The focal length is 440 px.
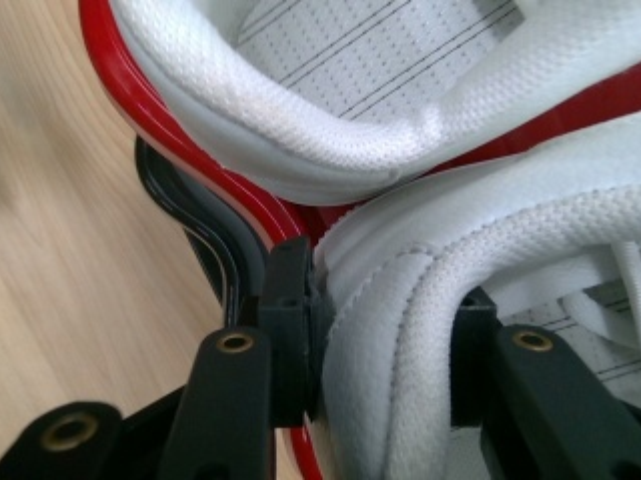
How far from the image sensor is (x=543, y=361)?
66mm

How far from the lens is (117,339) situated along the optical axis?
0.425 meters

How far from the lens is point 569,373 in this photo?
0.207ft

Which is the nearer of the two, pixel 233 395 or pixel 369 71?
pixel 233 395

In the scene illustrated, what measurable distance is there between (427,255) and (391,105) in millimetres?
70

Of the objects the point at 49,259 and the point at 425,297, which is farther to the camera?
the point at 49,259

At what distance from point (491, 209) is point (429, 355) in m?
0.028

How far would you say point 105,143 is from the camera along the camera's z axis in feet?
1.427

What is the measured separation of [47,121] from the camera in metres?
0.421

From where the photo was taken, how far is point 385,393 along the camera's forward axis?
0.228 feet

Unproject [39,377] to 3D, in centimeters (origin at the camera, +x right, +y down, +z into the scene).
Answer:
(-26.3, 12.8, 40.3)

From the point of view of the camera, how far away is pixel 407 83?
12.9 cm

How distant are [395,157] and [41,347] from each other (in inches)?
16.95

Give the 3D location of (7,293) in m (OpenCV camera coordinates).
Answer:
(-0.290, 0.049, 0.400)

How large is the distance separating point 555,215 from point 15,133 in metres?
0.484

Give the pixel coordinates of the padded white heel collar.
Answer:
(375, 331)

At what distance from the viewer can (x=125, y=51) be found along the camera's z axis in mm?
149

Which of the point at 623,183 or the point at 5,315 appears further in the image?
the point at 5,315
